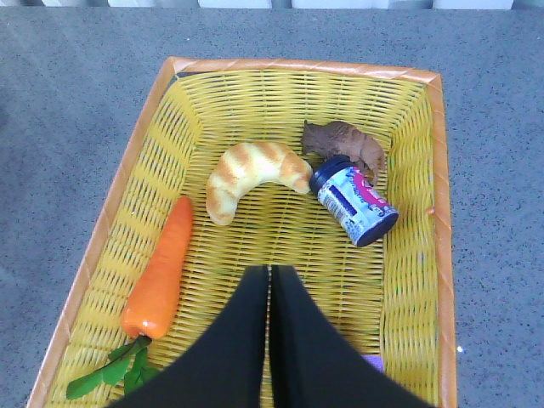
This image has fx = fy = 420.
[request] What's the range from the camera to point (235,21) (m)?
[reply] 0.575 meters
[request] Has point (122,104) got more than 0.3 meters of space between it and the camera?
[reply] yes
[request] Is point (383,162) nearer than 1 meter to the camera or not?
[reply] yes
[request] Which one is less deep in the scene, point (440,351) or point (363,293)?
[reply] point (440,351)
[request] Please report the distance between the lens and point (363,33). (Unit: m)
[reply] 0.541 meters
[request] Give the depth of point (253,91) relative to the camera. (Unit: m)
[reply] 0.454 meters
[request] Compute the norm of the vector from point (122,104) to point (440,351). (Unit: m)
[reply] 0.441 meters
